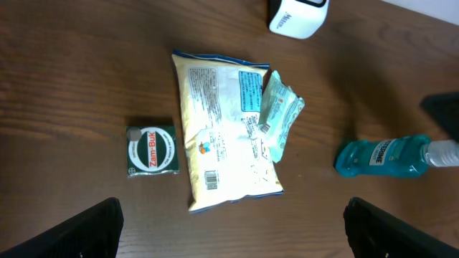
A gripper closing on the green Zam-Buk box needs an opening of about 0.059 m.
